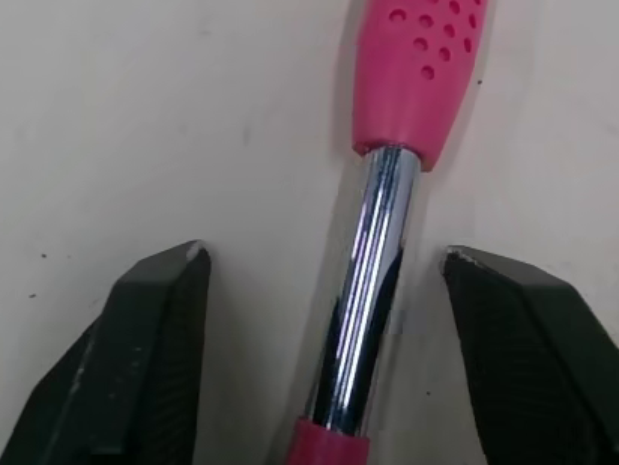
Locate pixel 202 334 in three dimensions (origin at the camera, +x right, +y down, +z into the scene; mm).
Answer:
(-18, 17, 95)

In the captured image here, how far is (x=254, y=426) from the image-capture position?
9.4 cm

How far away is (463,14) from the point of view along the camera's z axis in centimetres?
10.3

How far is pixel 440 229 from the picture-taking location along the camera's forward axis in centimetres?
10.3

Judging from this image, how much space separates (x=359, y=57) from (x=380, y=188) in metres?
0.025

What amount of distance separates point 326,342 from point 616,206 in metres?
0.059

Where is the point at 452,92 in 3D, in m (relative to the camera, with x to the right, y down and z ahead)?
(0.024, -0.024, 0.101)

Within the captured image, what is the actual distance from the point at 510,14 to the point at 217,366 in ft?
0.282

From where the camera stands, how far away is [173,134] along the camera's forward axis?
10.4 cm

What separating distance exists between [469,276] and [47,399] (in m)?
0.064

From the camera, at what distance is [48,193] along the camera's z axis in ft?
0.326

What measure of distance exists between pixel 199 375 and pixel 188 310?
0.014m

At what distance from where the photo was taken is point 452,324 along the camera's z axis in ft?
0.329

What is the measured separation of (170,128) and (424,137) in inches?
1.75

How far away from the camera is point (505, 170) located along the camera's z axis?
107 millimetres

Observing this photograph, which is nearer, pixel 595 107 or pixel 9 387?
pixel 9 387

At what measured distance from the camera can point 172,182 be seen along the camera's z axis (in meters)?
0.102

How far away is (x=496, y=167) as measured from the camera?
107 millimetres

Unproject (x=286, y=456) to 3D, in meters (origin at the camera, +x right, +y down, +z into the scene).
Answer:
(-0.004, 0.034, 0.089)
